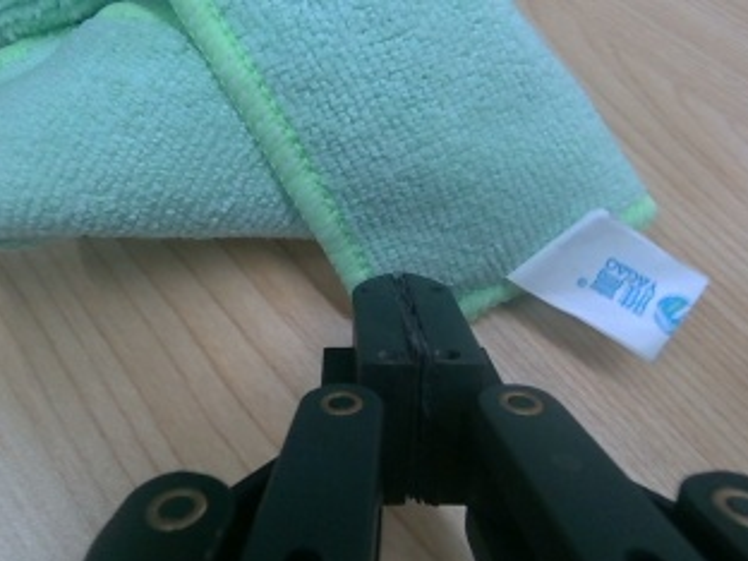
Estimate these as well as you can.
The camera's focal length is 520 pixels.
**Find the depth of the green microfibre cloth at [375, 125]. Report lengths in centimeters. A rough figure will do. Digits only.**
11

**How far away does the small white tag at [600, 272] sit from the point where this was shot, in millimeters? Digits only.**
106

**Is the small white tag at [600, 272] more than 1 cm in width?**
Yes

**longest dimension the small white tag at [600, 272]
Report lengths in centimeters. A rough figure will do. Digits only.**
3

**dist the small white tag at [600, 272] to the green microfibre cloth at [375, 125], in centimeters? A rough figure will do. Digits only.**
6

